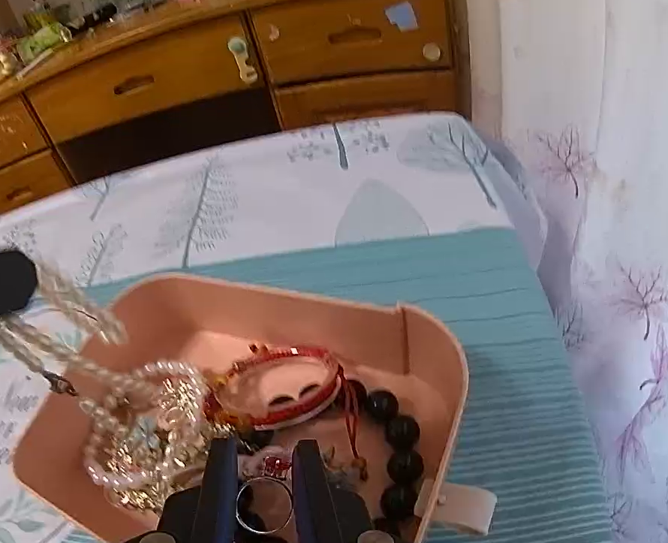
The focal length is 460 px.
Prompt: Can you tell how far pixel (464,282) is from the camera?
1) 25.5 centimetres
2) 13.3 centimetres
3) 48.7 centimetres
Response: 1

Prompt: Can you tell how far the pink tray at pixel (429,354) is from the camera?
1) 13.3 centimetres
2) 19.1 centimetres
3) 9.3 centimetres
4) 27.2 centimetres
Response: 2

Prompt: Can you tell how far pixel (505,336) is from the camera?
1) 22.5 centimetres
2) 15.4 centimetres
Response: 1

Prompt: Can you tell how far the teal tablecloth at pixel (504,279) is from the camera?
1) 17.0 centimetres
2) 25.2 centimetres
3) 37.5 centimetres
4) 55.6 centimetres
Response: 2

Prompt: Can you tell how far pixel (519,529) is from the camera?
1) 15.7 centimetres
2) 63.6 centimetres
3) 7.8 centimetres
4) 31.6 centimetres
Response: 1

Prompt: Can you tell how far pixel (512,158) is from the camera?
1) 33.8 centimetres
2) 48.8 centimetres
Response: 2

Prompt: For this image, determine the depth of pixel (255,378).
1) 22.7 centimetres
2) 38.5 centimetres
Response: 1

Prompt: How far does the camera sit from pixel (136,217)?
1) 65.7 centimetres
2) 36.0 centimetres
Response: 2

